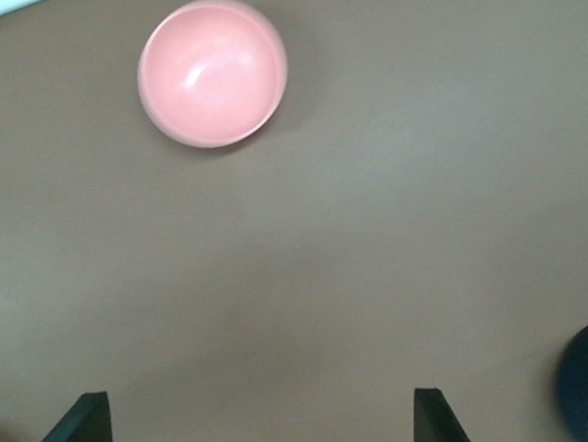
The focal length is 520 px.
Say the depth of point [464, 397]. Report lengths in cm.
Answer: 53.0 cm
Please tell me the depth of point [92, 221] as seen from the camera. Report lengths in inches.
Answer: 21.6 in
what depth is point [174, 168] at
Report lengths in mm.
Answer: 541 mm
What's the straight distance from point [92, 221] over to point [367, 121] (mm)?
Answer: 308 mm
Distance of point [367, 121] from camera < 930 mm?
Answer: yes
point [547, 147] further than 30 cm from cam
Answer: yes
